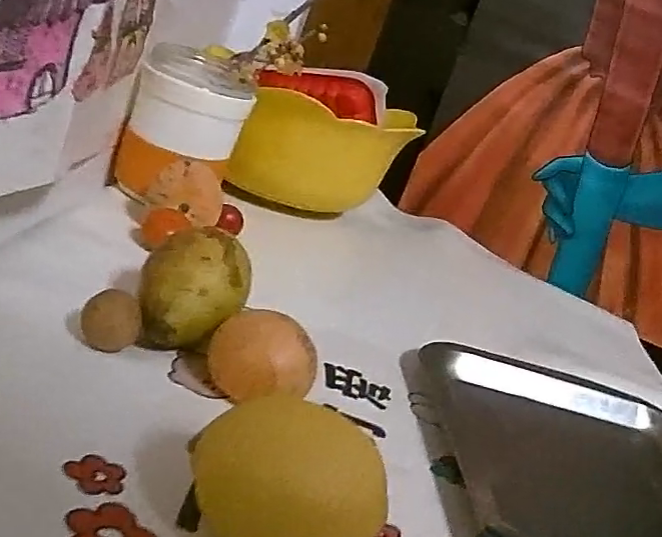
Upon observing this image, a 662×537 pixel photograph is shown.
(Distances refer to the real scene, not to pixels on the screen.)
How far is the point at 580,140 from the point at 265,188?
0.567 metres

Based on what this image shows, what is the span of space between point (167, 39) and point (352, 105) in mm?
157

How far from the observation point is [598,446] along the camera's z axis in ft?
1.391

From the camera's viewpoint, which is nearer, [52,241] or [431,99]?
[52,241]

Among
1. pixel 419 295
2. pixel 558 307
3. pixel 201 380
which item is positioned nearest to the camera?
pixel 201 380

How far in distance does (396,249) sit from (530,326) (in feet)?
0.445

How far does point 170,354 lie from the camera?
1.108ft

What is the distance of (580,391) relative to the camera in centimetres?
46.0

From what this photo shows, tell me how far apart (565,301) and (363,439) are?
1.762 ft

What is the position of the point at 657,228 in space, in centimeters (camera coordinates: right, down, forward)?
(48.1, -6.8, 102.1)

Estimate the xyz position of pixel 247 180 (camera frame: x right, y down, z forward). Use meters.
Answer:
(-0.066, -0.072, 0.601)

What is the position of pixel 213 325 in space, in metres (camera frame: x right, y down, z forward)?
(-0.053, 0.026, 0.335)

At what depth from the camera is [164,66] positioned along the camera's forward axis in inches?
19.70

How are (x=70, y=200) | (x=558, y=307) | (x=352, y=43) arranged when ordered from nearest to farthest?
(x=70, y=200), (x=558, y=307), (x=352, y=43)

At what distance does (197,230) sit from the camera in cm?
35.0

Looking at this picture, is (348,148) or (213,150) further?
(348,148)

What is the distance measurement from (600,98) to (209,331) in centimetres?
81.0

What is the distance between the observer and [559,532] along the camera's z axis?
32.1cm

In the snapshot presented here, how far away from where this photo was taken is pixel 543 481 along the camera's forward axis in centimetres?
35.8

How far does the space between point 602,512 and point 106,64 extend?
0.371 metres

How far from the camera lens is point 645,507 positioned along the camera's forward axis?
0.373 m

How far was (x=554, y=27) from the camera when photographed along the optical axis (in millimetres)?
941

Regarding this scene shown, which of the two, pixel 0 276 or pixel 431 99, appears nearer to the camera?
pixel 0 276
